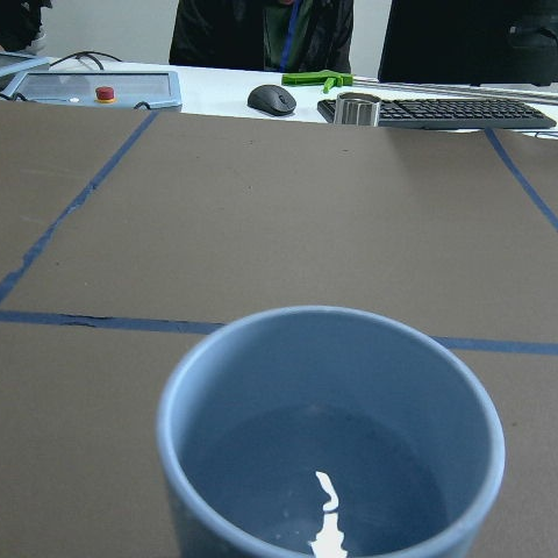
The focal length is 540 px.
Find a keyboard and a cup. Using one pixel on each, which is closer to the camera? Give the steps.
Keyboard: pixel (410, 113), depth ≈ 99.7 cm
Cup: pixel (323, 433), depth ≈ 17.5 cm
Comparison: 17.5 < 99.7
Closer: cup
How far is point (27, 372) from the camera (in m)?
0.274
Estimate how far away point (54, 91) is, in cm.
93.1
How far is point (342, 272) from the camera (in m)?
0.375
